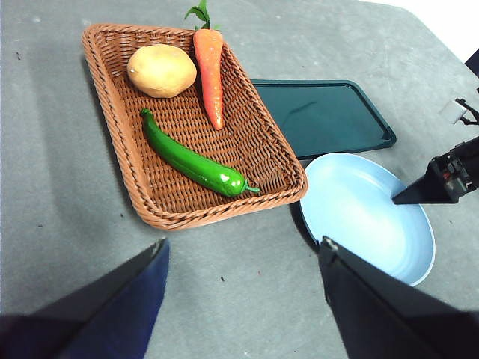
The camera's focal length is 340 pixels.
> Which gripper-frame move puts the fingers right at the carrot located at (209,71)? I need it in cm. Just the number. Positive means right and down and forward.
-4.7, -4.9, 35.2
> What would it take, sideways and vertically, for the arm to point at the potato located at (161,71)? I need it in cm. Just the number. Count right and down as positive.
-9.9, -5.1
> does the gripper need to shift left to line up with the dark-green pepper located at (196,162)
yes
> Say how far the tool tip is from the brown wicker basket located at (225,214). I need it in cm. Just the number.
19.2
> Report the distance the potato located at (161,71) lies ahead of the fingertips along the gripper's heading. I need it in cm. Just the number.
30.6
